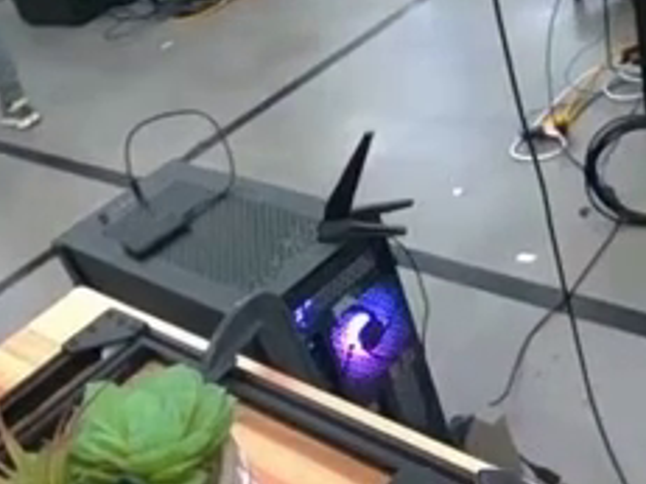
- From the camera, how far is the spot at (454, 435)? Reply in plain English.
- From the lens, the spot at (454, 435) is about 1.494 metres away.
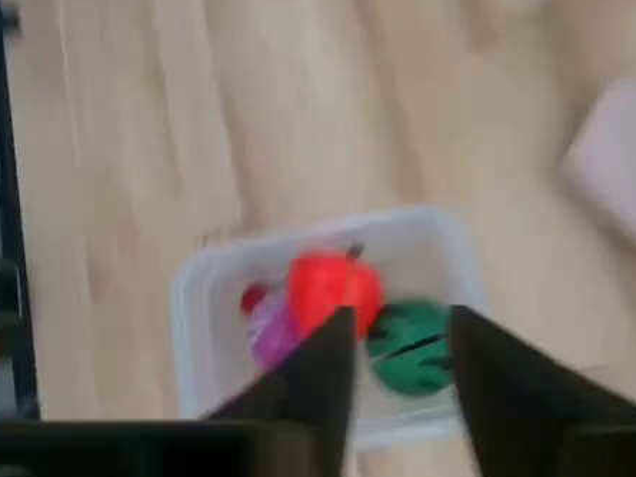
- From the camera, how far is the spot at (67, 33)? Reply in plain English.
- From the lens, the spot at (67, 33) is about 0.422 metres away.
